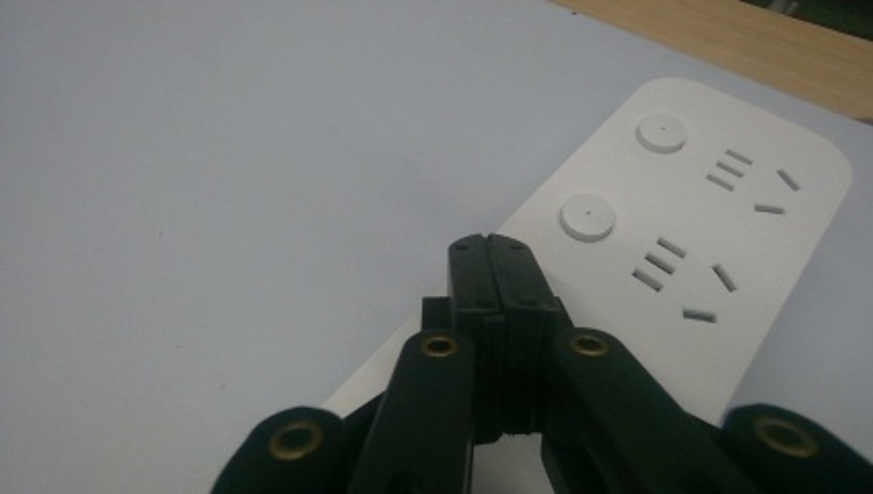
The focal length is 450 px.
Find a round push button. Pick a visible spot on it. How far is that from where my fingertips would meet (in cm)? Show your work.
Where the fingertips would meet: pixel (471, 272), depth ≈ 11.2 cm
Round push button: pixel (587, 217), depth ≈ 12.3 cm
Ahead = object depth − fingertip depth = 12.3 − 11.2 = 1.1 cm
Right of the fingertips ≈ 3.3 cm
Down from the fingertips ≈ -1.5 cm
Total distance = √(ahead² + right² + down²) = √(1.1² + 3.3² + (-1.5)²) = 3.8 cm
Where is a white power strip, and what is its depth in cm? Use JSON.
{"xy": [752, 299], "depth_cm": 11.1}
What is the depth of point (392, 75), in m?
0.208
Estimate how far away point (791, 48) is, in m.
0.240
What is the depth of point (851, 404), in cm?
12.8
